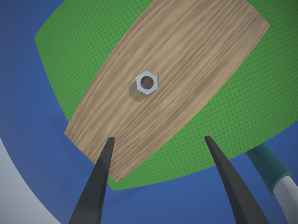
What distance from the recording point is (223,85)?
0.24m

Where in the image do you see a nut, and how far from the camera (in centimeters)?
(142, 85), 25.6 centimeters

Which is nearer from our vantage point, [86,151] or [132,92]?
[132,92]

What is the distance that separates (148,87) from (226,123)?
178mm

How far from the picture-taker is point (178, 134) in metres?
0.28

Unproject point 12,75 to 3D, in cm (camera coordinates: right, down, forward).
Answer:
(-229.7, -62.1, 149.1)

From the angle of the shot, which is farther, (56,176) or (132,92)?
(56,176)

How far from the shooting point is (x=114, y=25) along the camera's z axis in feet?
0.81

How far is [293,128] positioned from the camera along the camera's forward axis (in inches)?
36.68

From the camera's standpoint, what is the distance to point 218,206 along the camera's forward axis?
1.36 metres

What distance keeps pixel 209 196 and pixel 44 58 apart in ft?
6.07

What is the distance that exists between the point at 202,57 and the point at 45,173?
294.8 centimetres

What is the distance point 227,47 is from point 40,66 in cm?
190.6

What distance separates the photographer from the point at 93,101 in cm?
30.3

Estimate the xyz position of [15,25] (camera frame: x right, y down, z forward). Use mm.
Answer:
(-2200, -1471, 1228)

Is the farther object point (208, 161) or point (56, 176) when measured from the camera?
point (56, 176)

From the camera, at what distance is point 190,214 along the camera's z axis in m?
1.48

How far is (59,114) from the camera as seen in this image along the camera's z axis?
142.9 cm
